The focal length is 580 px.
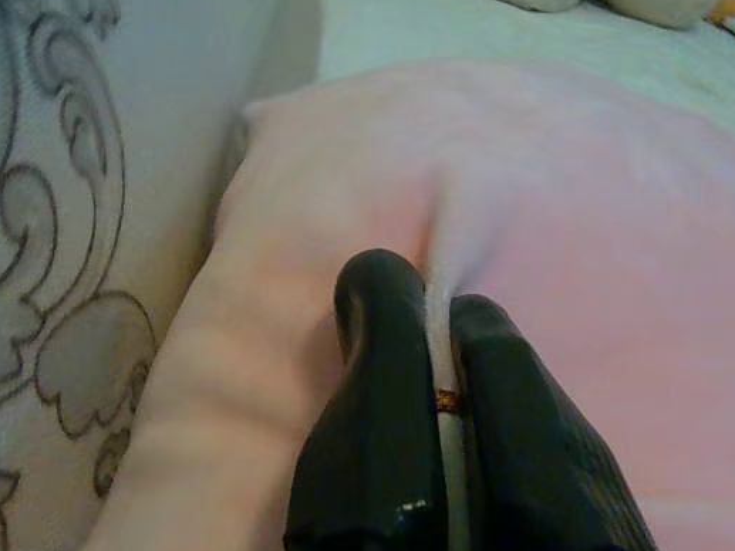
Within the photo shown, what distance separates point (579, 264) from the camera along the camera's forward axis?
14.1 centimetres

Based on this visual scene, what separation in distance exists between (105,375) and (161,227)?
0.148ft

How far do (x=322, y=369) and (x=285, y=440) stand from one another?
0.054ft

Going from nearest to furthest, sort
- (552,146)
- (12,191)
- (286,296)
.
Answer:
(12,191)
(286,296)
(552,146)

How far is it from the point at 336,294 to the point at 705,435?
77 millimetres

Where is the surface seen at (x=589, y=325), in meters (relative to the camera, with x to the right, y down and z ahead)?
(0.050, 0.011, 0.129)

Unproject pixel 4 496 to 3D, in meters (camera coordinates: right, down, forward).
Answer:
(-0.069, 0.042, 0.113)

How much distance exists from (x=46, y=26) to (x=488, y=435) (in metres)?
0.115

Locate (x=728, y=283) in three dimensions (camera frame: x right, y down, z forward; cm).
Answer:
(9.7, 0.2, 15.2)

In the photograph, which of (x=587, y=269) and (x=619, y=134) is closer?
(x=587, y=269)

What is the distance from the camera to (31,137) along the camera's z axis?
0.366 ft

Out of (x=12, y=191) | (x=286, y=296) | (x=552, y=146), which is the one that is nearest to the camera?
(x=12, y=191)

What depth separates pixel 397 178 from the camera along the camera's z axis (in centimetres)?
14.9

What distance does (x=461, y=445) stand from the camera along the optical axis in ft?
0.243

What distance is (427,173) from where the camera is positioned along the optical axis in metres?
0.149

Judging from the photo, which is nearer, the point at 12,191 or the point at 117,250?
the point at 12,191

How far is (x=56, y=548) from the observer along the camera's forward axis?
0.397 ft

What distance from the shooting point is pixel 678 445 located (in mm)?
108

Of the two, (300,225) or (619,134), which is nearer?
(300,225)

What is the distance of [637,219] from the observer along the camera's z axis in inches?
6.43

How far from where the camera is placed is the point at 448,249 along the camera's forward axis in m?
0.125

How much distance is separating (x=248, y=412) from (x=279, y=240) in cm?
4.7

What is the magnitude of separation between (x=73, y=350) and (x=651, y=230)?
5.95 inches
